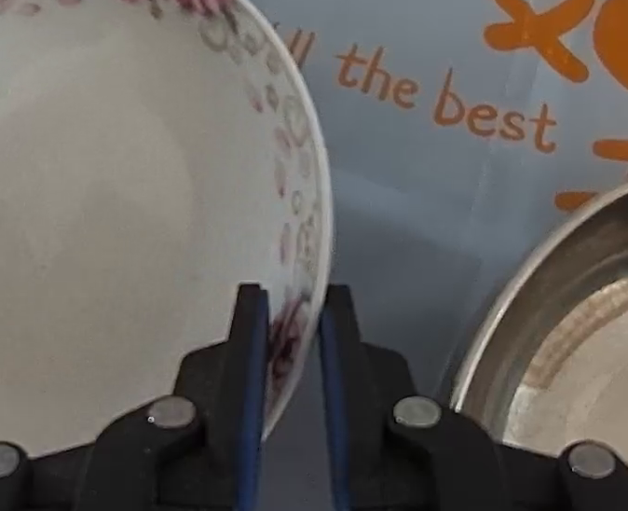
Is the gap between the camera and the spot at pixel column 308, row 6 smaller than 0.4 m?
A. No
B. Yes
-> B
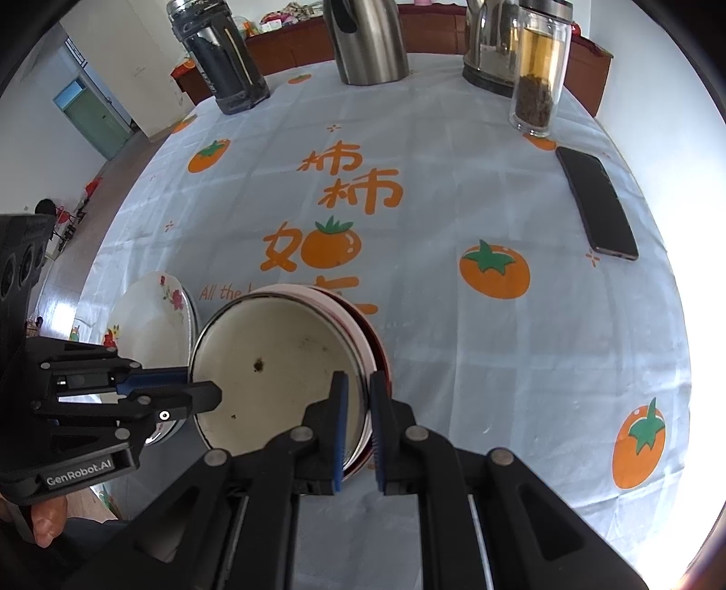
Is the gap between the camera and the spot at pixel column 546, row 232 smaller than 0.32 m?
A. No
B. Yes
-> B
